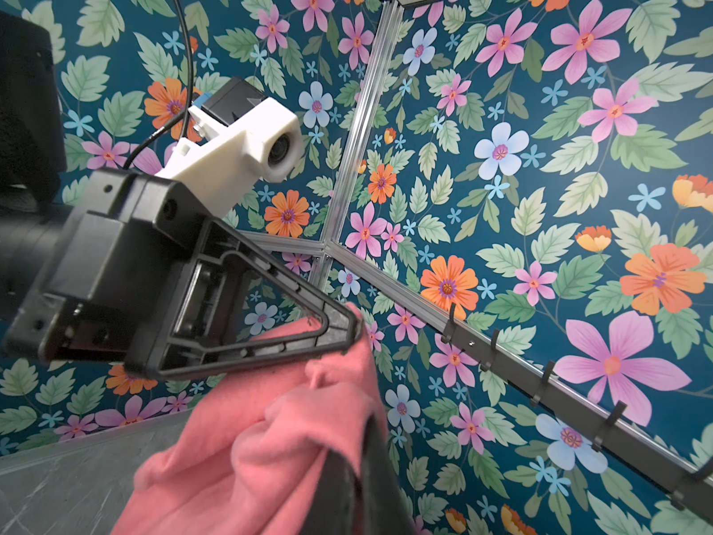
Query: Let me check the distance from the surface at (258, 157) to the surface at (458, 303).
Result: Roughly 48.4 cm.
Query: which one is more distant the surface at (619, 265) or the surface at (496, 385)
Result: The surface at (496, 385).
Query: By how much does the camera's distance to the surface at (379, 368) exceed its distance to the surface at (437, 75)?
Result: Roughly 9.2 cm.
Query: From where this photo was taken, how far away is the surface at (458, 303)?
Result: Roughly 56.0 cm.
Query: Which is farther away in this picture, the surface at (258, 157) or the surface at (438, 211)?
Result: The surface at (438, 211).
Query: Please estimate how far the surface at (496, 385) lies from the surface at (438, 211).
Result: Roughly 30.8 cm.
